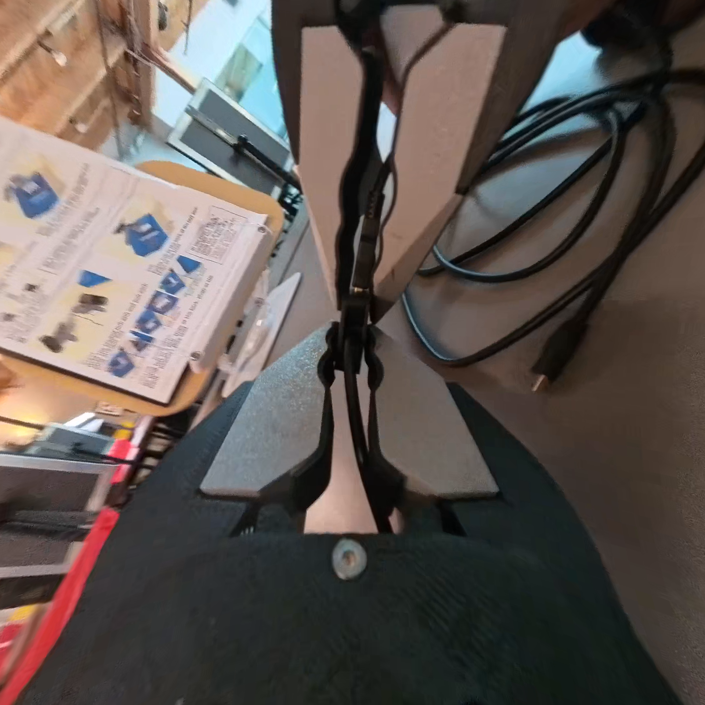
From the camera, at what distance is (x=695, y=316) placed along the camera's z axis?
96mm

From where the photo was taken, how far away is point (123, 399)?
13.08 inches

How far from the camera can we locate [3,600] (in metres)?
1.381

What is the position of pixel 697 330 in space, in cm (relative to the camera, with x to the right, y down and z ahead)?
(11.0, -0.7, 9.4)

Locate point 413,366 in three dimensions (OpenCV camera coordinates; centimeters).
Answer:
(2.1, 0.5, 10.1)

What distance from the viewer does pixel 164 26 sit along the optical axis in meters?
4.543

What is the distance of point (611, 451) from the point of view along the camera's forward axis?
0.321 feet

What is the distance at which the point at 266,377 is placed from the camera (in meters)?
0.097

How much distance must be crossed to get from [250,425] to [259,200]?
0.443 m

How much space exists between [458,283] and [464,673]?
183mm

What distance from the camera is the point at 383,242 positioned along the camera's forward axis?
118mm

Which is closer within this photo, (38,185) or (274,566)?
(274,566)

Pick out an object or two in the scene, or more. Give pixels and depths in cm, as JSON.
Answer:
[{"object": "free plug", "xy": [549, 358], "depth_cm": 11.7}, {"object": "printed sheet", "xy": [114, 267], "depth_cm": 37.5}, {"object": "brown table", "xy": [632, 477], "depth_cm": 9.1}, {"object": "black USB plug", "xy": [353, 345], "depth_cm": 11.6}]

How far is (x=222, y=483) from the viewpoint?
0.065m

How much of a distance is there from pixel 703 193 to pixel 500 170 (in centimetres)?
12.1

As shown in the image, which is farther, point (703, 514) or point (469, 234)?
point (469, 234)

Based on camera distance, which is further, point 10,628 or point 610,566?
point 10,628

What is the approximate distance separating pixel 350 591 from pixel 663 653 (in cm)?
9.1
